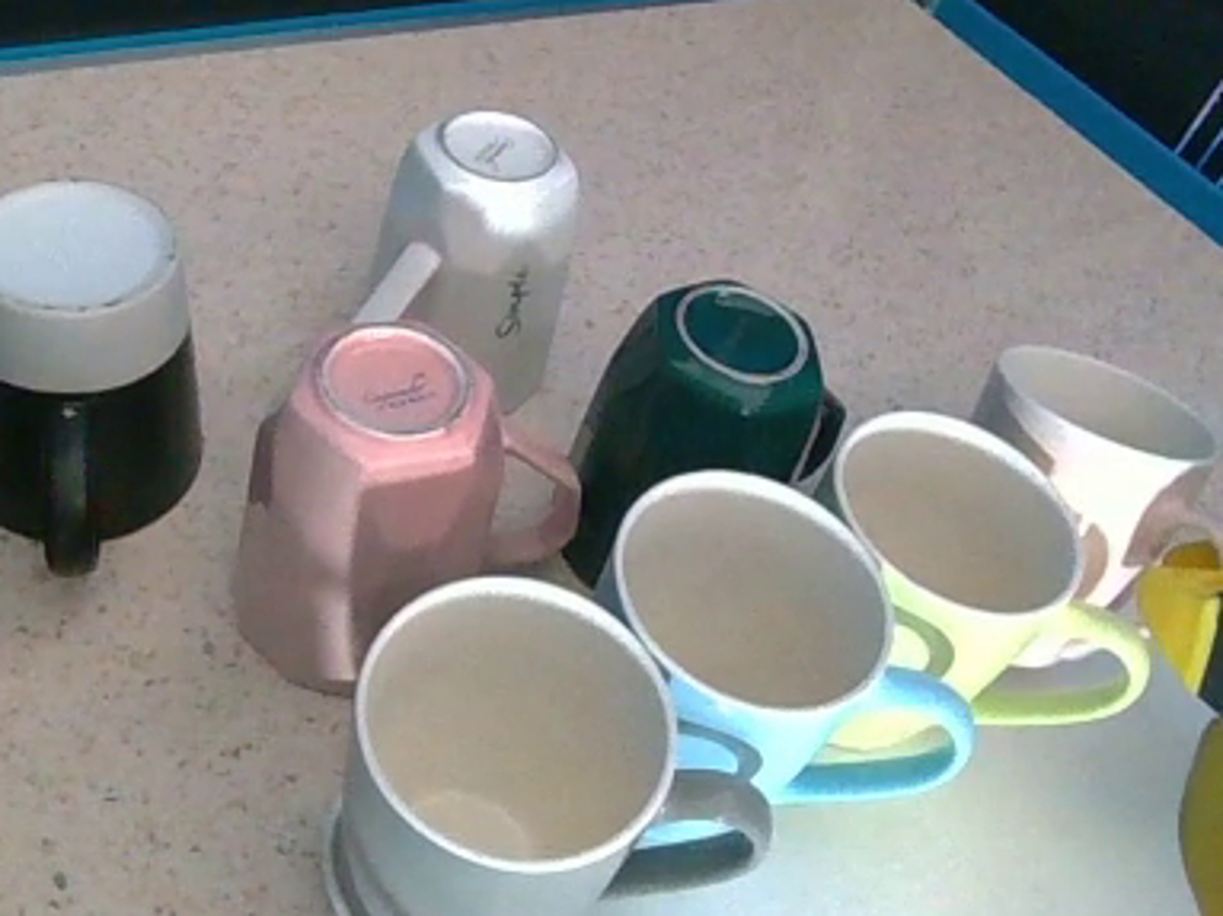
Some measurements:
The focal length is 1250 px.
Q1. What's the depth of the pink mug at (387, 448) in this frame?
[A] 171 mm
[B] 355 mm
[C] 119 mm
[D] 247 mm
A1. B

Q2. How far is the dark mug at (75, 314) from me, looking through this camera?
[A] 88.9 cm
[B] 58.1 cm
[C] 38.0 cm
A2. C

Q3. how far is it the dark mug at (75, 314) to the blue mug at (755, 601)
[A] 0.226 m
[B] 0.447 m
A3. A

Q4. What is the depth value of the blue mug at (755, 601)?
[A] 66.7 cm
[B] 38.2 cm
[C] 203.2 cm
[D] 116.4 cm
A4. B

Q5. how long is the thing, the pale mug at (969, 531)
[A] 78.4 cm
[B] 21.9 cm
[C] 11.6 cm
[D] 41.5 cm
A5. C

